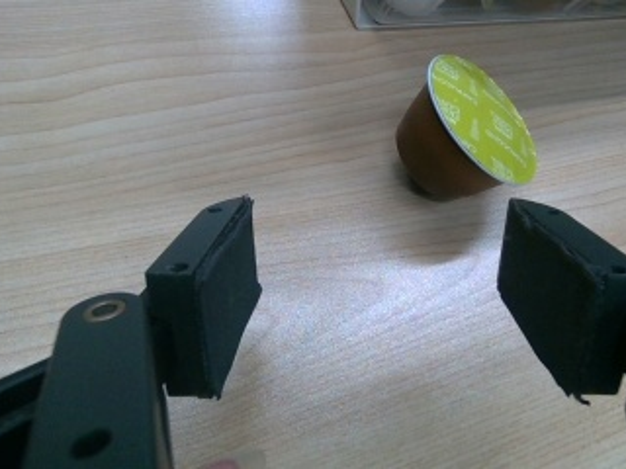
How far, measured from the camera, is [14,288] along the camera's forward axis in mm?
133

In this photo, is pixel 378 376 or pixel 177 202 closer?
pixel 378 376

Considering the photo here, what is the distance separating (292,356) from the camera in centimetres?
12.7

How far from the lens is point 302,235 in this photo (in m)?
0.15

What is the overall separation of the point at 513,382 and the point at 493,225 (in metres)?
0.06

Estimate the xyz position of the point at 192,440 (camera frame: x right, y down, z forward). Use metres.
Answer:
(-0.031, 0.054, 0.114)

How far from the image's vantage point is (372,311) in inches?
5.37

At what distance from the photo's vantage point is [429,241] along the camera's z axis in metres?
0.15

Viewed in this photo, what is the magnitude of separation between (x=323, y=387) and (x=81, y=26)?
0.19 metres

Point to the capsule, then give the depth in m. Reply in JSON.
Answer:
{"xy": [466, 133], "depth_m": 0.129}

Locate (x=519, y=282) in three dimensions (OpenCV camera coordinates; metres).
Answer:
(0.047, 0.011, 0.092)

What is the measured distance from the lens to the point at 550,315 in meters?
0.08

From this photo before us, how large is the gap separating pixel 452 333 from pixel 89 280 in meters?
0.12

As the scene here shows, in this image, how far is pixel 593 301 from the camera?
0.07 metres

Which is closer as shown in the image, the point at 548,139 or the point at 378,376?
the point at 378,376

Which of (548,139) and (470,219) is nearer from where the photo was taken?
(470,219)

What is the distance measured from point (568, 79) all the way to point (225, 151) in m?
0.18

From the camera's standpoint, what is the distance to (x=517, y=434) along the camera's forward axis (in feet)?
0.39
